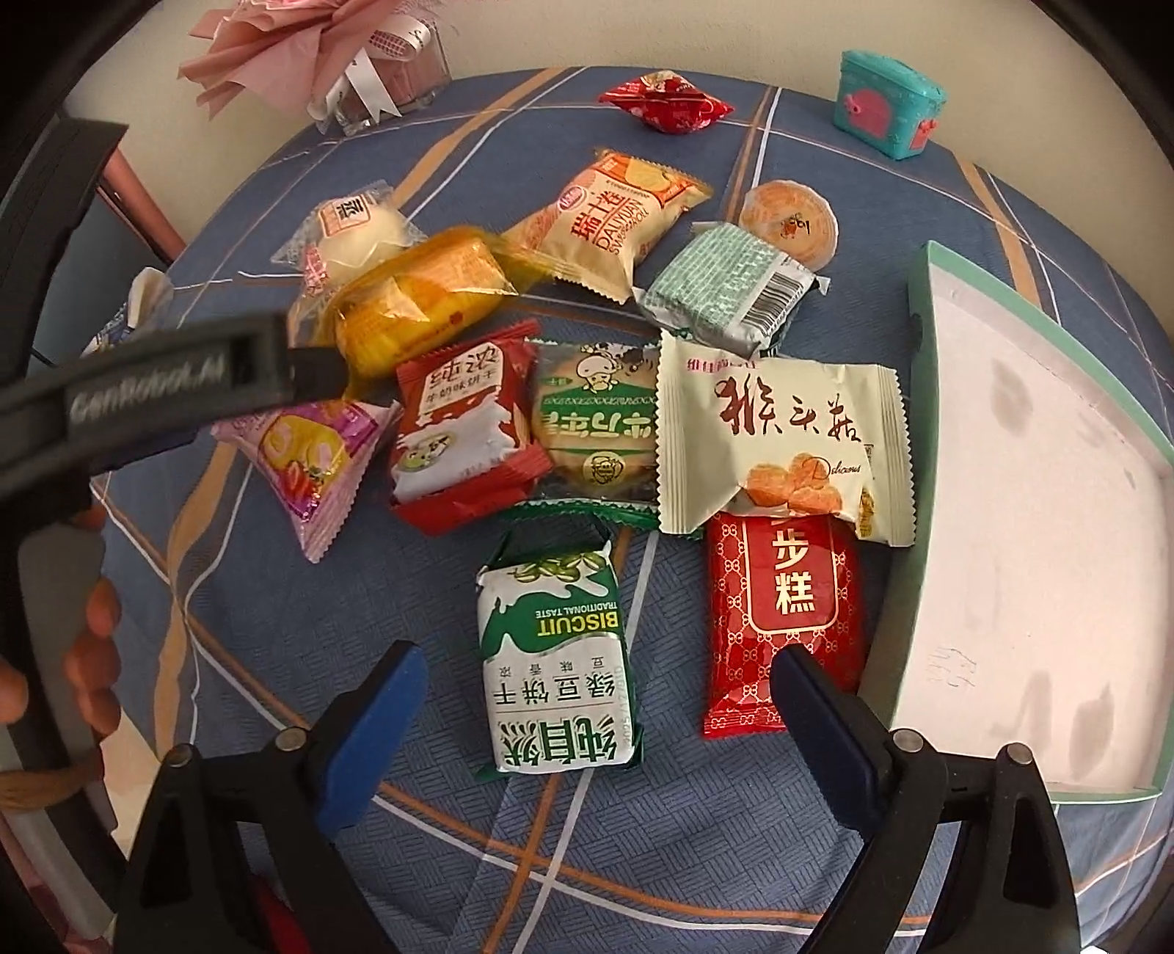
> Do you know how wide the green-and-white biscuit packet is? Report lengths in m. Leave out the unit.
0.040
